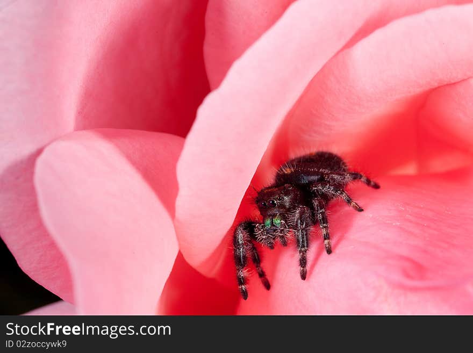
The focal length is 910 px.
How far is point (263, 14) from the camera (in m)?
0.062
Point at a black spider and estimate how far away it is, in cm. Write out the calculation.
Location: (294, 209)
Edge pixels: (236, 277), (342, 159)
Apparent size = sqrt((342 - 236)**2 + (277 - 159)**2) = 159 px
Actual size ~ 1.3 cm
Distance from the camera = focal length * actual size / apparent size = 910 * 1.3 / 159 = 7.4 cm
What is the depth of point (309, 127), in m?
0.068
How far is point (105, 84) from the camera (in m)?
0.062
